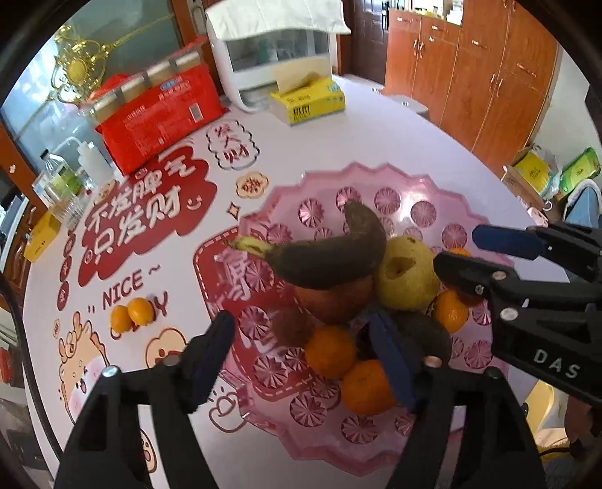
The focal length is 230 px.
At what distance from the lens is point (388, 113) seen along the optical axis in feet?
1.345

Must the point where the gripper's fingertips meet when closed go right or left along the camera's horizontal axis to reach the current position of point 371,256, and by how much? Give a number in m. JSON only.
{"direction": "right", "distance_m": 0.050}

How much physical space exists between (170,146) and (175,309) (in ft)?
1.307

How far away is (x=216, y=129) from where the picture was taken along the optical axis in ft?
1.426

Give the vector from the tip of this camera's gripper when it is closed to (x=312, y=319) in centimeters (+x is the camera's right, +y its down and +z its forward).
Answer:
(1.1, 1.8, 5.6)

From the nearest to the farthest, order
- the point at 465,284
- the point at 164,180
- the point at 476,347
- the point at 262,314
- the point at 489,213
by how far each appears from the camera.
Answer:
1. the point at 465,284
2. the point at 476,347
3. the point at 262,314
4. the point at 489,213
5. the point at 164,180

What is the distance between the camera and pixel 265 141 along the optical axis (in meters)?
0.382

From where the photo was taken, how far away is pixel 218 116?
455mm

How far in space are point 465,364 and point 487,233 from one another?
0.116m

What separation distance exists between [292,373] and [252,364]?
1.58 inches

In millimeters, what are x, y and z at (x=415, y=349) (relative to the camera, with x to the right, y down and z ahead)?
(48, 39, 81)

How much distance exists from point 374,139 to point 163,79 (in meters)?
0.451

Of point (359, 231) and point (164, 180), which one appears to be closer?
point (359, 231)

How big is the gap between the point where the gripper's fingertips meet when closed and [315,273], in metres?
0.027

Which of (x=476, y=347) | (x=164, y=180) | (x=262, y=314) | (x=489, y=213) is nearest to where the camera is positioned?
(x=476, y=347)

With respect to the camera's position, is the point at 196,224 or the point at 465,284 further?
the point at 196,224

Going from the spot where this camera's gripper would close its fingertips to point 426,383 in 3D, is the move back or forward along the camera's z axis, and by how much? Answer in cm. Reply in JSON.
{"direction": "back", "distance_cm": 6.6}

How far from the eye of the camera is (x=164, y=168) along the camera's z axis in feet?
1.269

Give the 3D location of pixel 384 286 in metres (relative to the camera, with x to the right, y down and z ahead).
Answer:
(0.072, 0.026, 0.185)

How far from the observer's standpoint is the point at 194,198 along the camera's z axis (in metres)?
0.327

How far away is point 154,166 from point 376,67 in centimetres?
290.3

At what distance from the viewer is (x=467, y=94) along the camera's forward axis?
0.988 metres

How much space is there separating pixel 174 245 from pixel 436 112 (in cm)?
200.4

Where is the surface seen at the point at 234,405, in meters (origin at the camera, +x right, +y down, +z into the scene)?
(-0.063, 0.147, 0.185)

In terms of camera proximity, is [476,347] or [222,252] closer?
[476,347]

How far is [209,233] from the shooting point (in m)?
0.289

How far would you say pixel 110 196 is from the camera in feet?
1.238
